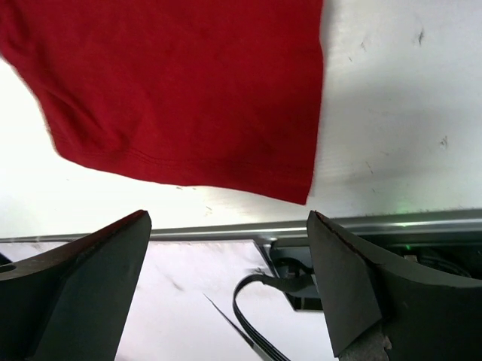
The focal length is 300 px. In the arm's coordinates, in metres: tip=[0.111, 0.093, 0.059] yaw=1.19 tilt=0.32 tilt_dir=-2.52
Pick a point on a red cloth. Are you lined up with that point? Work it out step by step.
Red cloth: at (173, 92)
Where the gripper would land: (253, 160)
Error right in the image: about -0.048 m
Error up in the image: about 0.040 m
Image right, in the arm's axes = (cos(yaw), sin(yaw)) = (cos(1.19), sin(1.19)) = (0.372, 0.928)
Image up, in the arm's axes = (-sin(yaw), cos(yaw)) = (-0.928, 0.372)
Move = error right * image right + error up * image up = -0.048 * (0.372, 0.928) + 0.040 * (-0.928, 0.372) = (-0.055, -0.030) m
Target = tip + move = (0.111, 0.093) + (-0.055, -0.030) = (0.056, 0.063) m
Distance to move = sqrt((-0.055)^2 + (-0.030)^2) = 0.063 m
Lined up (within 0.02 m)? 0.063 >= 0.02, so no
